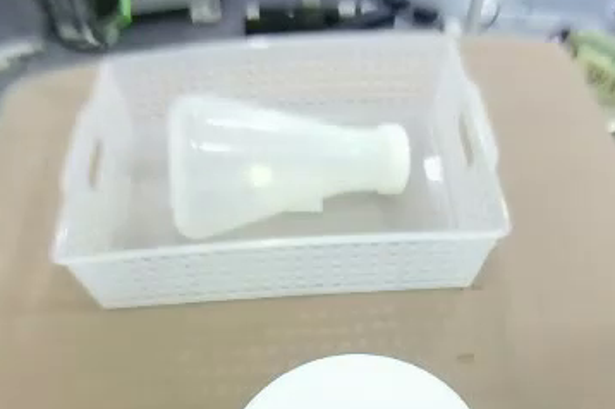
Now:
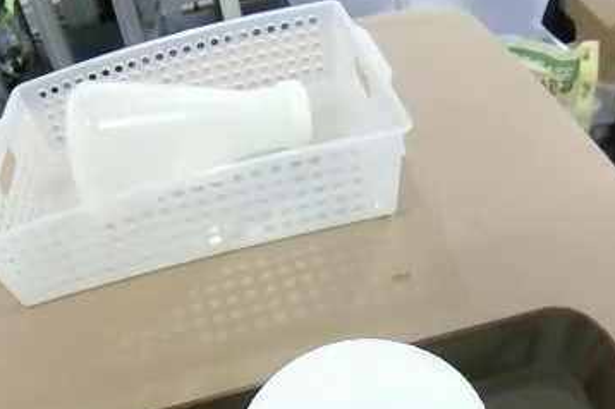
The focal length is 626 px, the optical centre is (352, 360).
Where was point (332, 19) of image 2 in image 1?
[443, 60]
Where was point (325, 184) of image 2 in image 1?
[415, 260]
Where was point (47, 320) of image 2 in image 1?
[124, 328]
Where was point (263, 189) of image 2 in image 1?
[358, 258]
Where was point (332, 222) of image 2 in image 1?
[410, 286]
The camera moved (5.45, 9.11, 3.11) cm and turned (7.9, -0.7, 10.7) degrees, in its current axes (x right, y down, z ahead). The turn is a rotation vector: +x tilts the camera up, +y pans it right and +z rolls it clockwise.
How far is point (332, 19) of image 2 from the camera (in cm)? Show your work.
Same point in image 1: (443, 60)
Lens distortion: too large to triangulate
Depth: about 46.5 cm
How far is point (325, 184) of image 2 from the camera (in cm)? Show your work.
Same point in image 1: (415, 260)
Lens distortion: small
Without the rotation = (415, 260) rotated by (-7.9, 0.7, -10.7) degrees = (410, 336)
Parallax in y = 336 - 184 = 152 px
Pixels from centre = 336 - 360 = -24 px
Depth = (focal length * move down - pixels from centre * move ahead) / parallax = (626 * 9.11 - (-24) * 3.11) / 152 = (5702.86 - (-74.64)) / 152 = 5777.5 / 152 = 38.0 cm
